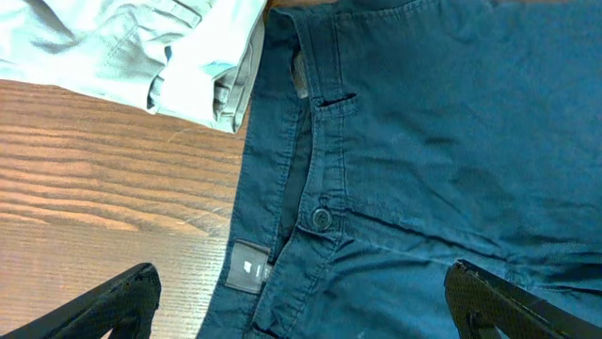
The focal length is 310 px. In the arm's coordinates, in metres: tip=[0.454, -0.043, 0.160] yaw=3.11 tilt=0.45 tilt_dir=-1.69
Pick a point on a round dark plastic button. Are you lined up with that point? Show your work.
Round dark plastic button: pixel (321, 216)
Going straight down, the gripper lands at: (293, 208)
Offset right in the picture ≈ 0.024 m
Offset up in the picture ≈ -0.006 m
Picture right, in the arm's axes = (cos(yaw), sin(yaw)) = (cos(3.11), sin(3.11)) = (-1.000, 0.032)
Picture up, in the arm's axes = (-sin(yaw), cos(yaw)) = (-0.032, -1.000)
Move = offset right · picture right + offset up · picture up = 0.024 · (-1.000, 0.032) + (-0.006) · (-0.032, -1.000) = (-0.024, 0.007) m
New position = tip + move = (0.454, -0.043) + (-0.024, 0.007) = (0.430, -0.036) m
Distance to move = √((-0.024)² + 0.007²) = 0.025 m
Lined up (within 0.02 m)? 0.025 ≥ 0.02, so no
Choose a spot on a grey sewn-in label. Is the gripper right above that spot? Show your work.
Grey sewn-in label: pixel (249, 271)
Going straight down, the gripper lands at: (293, 208)
Offset right in the picture ≈ -0.036 m
Offset up in the picture ≈ -0.055 m
Picture right, in the arm's axes = (cos(yaw), sin(yaw)) = (cos(3.11), sin(3.11)) = (-1.000, 0.032)
Picture up, in the arm's axes = (-sin(yaw), cos(yaw)) = (-0.032, -1.000)
Move = offset right · picture right + offset up · picture up = -0.036 · (-1.000, 0.032) + (-0.055) · (-0.032, -1.000) = (0.038, 0.054) m
New position = tip + move = (0.454, -0.043) + (0.038, 0.054) = (0.492, 0.011) m
Distance to move = √(0.038² + 0.054²) = 0.066 m
Lined up (within 0.02 m)? 0.066 ≥ 0.02, so no
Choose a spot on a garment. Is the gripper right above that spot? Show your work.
Garment: pixel (420, 169)
Going straight down, the gripper lands at: (293, 208)
Offset right in the picture ≈ 0.109 m
Offset up in the picture ≈ 0.034 m
Picture right, in the arm's axes = (cos(yaw), sin(yaw)) = (cos(3.11), sin(3.11)) = (-1.000, 0.032)
Picture up, in the arm's axes = (-sin(yaw), cos(yaw)) = (-0.032, -1.000)
Move = offset right · picture right + offset up · picture up = 0.109 · (-1.000, 0.032) + 0.034 · (-0.032, -1.000) = (-0.110, -0.031) m
New position = tip + move = (0.454, -0.043) + (-0.110, -0.031) = (0.344, -0.074) m
Distance to move = √((-0.110)² + (-0.031)²) = 0.114 m
Lined up (within 0.02 m)? 0.114 ≥ 0.02, so no
